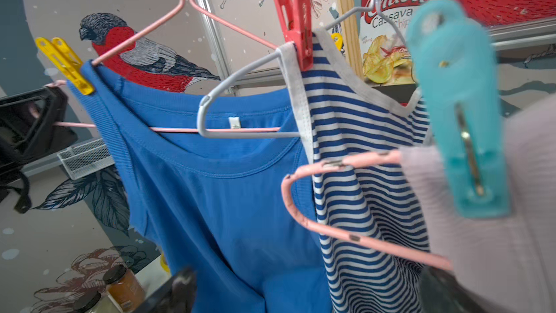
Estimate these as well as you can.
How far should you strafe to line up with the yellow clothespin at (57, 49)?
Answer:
Roughly 24.6 centimeters left for the yellow clothespin at (57, 49).
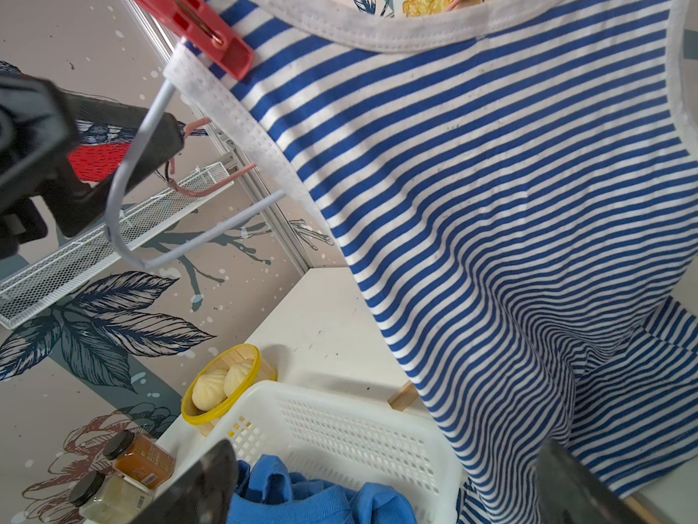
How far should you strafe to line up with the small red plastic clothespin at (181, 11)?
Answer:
Roughly 7.6 centimeters left for the small red plastic clothespin at (181, 11).
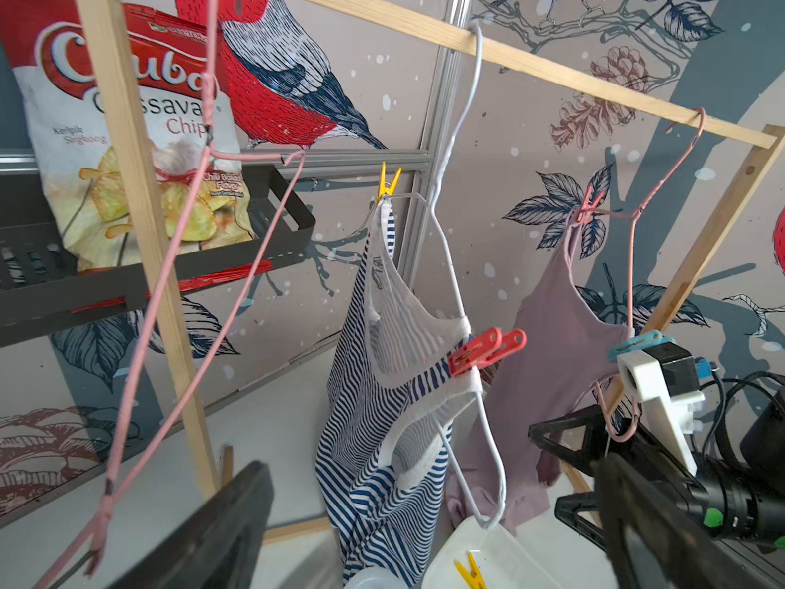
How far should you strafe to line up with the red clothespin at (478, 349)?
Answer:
Roughly 3.8 centimeters right for the red clothespin at (478, 349).
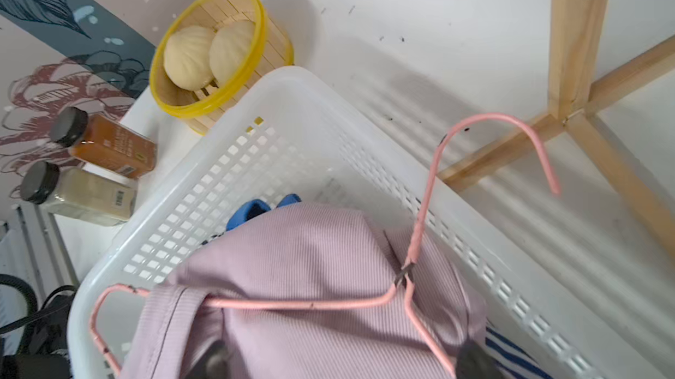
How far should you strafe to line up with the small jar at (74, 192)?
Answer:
Roughly 29.7 centimeters left for the small jar at (74, 192).
